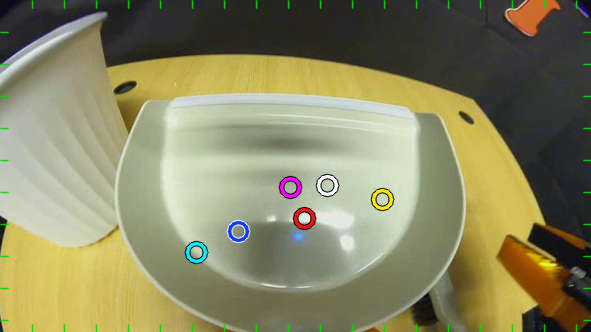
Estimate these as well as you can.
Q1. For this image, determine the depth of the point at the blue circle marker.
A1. 14.9 centimetres

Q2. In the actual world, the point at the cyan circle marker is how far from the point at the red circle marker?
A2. 7.3 centimetres

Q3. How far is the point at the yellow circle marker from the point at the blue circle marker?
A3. 9.7 centimetres

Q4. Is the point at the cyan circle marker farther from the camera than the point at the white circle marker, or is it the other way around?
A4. the point at the white circle marker

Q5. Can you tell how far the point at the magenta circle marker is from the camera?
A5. 16.2 centimetres

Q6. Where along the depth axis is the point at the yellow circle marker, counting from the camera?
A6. 15.9 centimetres

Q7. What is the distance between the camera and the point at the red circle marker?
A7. 15.7 centimetres

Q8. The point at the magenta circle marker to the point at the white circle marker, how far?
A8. 2.5 centimetres

